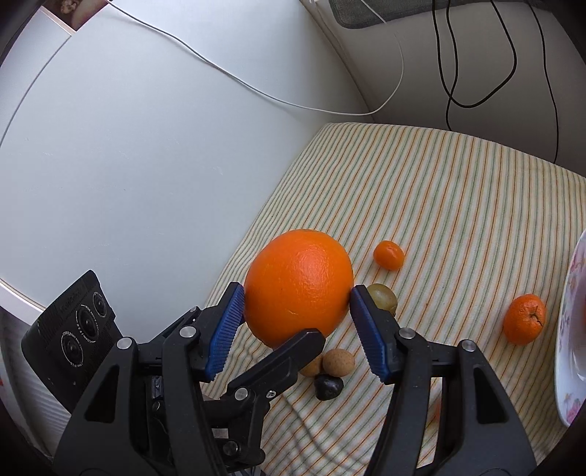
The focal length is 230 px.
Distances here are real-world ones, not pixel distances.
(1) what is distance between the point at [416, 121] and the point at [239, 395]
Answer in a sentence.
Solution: Taking depth into account, the point at [416, 121] and the point at [239, 395] are 18.7 in apart.
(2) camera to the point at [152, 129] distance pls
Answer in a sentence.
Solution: Relative to the camera, the point at [152, 129] sits at a depth of 7.9 in.
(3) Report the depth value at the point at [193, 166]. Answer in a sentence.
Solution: The point at [193, 166] has a depth from the camera of 9.9 in.
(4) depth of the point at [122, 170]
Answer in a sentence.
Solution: The estimated depth of the point at [122, 170] from the camera is 7.6 in.
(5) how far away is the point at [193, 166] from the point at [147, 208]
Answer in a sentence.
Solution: In the real scene, the point at [147, 208] and the point at [193, 166] are separated by 3.0 in, point to point.
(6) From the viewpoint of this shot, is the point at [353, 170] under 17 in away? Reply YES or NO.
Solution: YES
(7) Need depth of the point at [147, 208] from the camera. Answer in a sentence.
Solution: The z-distance from the camera to the point at [147, 208] is 8.9 in.
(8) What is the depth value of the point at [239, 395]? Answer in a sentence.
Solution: The point at [239, 395] sits 2.9 in from the camera.
